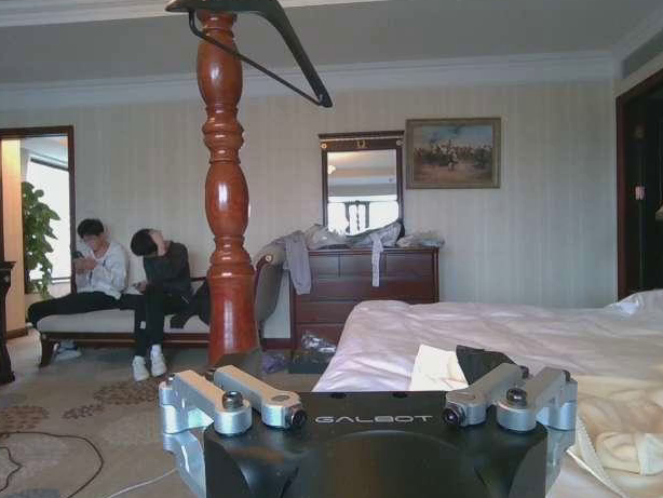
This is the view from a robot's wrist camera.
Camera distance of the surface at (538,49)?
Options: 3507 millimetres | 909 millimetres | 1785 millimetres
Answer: 3507 millimetres
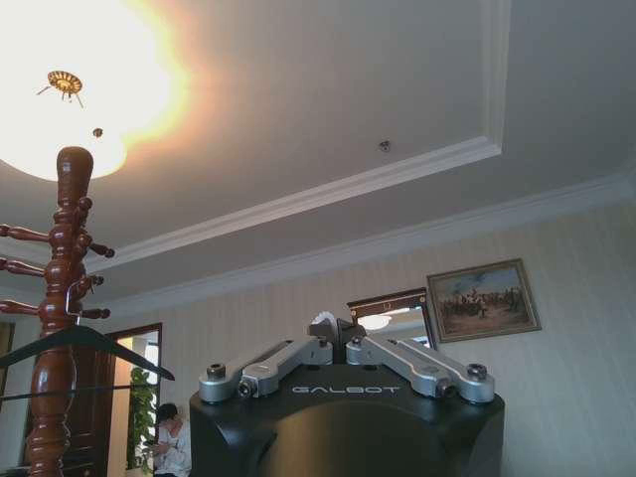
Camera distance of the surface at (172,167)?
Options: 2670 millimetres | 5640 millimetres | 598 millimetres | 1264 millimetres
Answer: 2670 millimetres
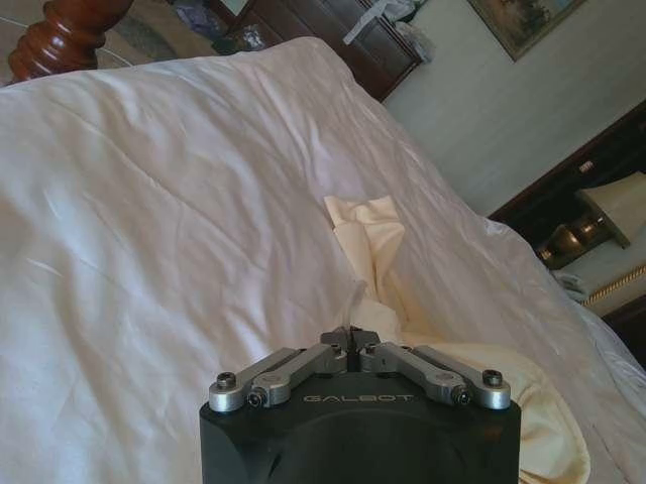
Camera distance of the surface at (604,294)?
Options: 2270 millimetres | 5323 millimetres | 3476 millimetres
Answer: 2270 millimetres
